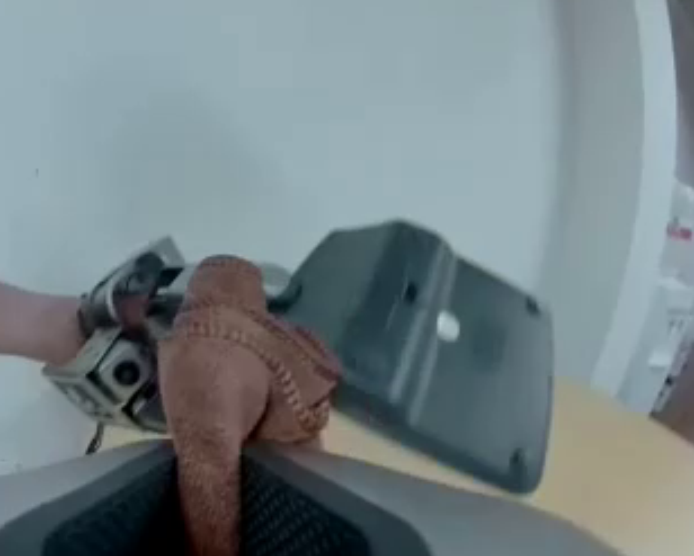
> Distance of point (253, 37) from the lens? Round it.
Point (253, 37) sits about 57 cm away.
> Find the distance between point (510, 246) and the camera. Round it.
Roughly 113 cm.
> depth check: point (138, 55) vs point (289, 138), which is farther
Point (289, 138), it's more distant.
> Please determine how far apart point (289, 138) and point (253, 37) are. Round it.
I'd say 22 cm.
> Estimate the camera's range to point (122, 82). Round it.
Point (122, 82) sits about 47 cm away.
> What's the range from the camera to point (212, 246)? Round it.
Close to 64 cm.
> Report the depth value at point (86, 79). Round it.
It's roughly 43 cm from the lens.
